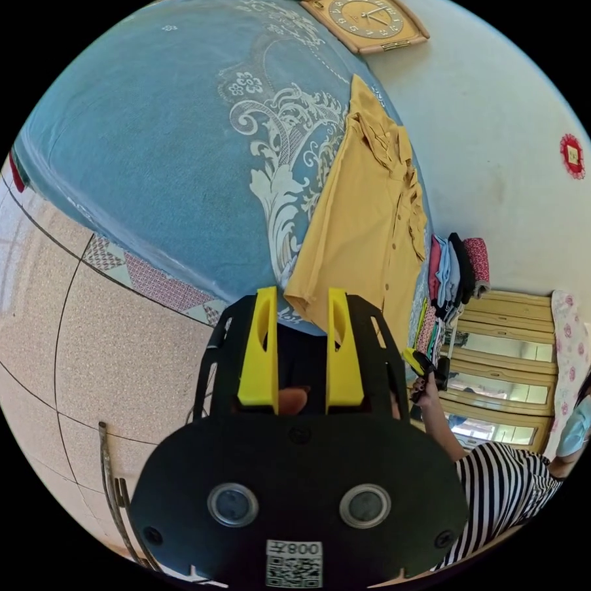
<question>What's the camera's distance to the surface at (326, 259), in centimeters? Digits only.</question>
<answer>26.3</answer>
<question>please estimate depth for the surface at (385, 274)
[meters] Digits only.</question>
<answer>0.431</answer>
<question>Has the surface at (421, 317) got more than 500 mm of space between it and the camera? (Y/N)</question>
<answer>Y</answer>
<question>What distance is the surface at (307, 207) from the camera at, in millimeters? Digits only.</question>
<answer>227</answer>
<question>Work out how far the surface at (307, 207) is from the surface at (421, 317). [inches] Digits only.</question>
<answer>40.8</answer>
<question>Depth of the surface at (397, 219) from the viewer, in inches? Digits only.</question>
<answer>19.0</answer>
